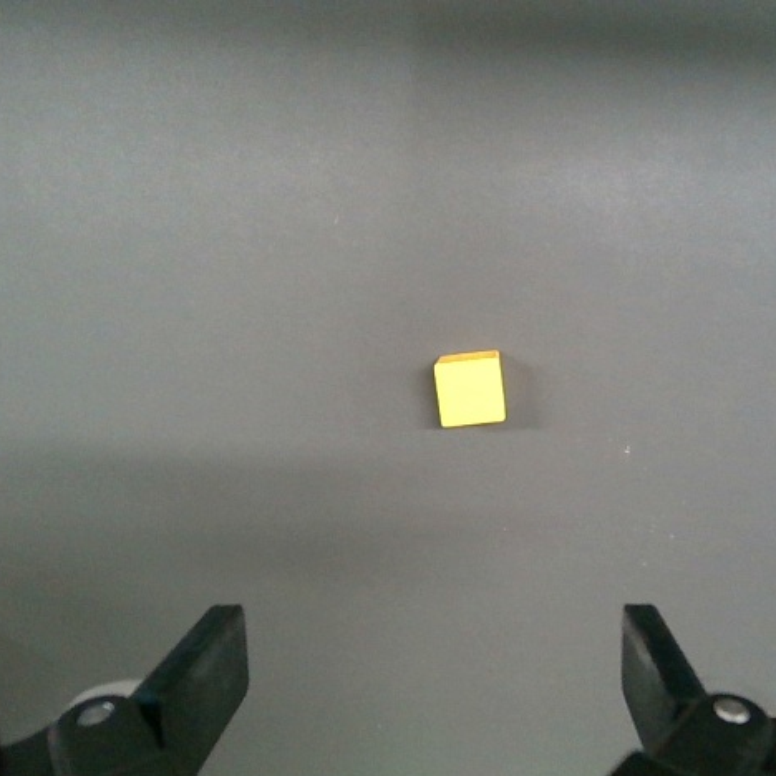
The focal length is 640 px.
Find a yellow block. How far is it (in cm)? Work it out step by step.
Position in the image: (468, 380)
Opposite edges: (466, 354), (473, 423)
Apparent size = √((473 − 466)² + (423 − 354)²) = 69 px
Real size ≈ 5.4 cm
Depth = focal length × real size / apparent size = 640 × 5.4 / 69 = 50.1 cm
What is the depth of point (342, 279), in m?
0.533
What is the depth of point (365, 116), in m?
0.509
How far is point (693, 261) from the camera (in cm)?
51.9
